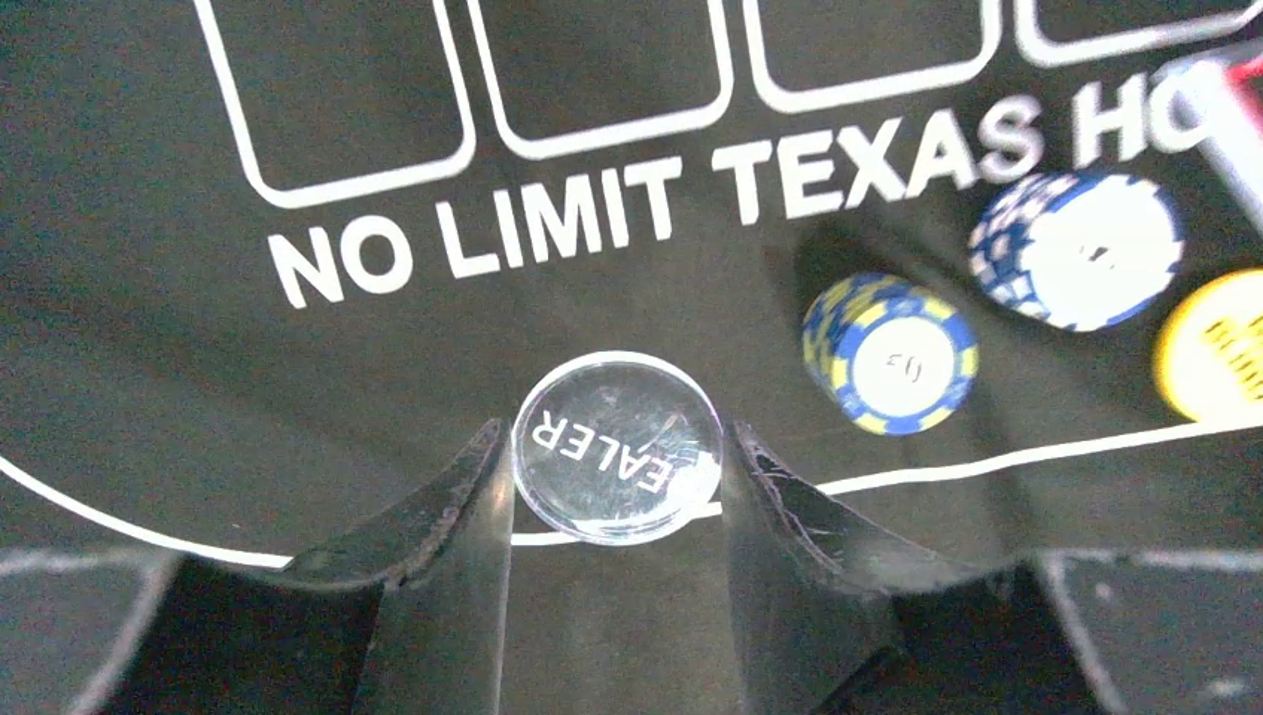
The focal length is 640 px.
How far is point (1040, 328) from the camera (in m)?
0.21
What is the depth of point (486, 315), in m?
0.21
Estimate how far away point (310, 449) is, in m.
0.22
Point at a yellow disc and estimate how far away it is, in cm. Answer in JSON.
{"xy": [1208, 356], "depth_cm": 20.3}
